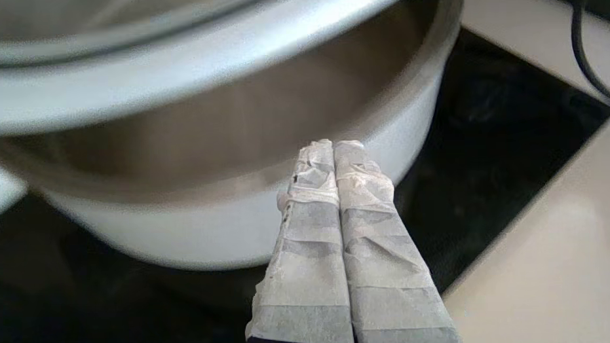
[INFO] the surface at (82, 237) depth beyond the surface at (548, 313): 5 cm.
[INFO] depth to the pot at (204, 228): 22 cm.
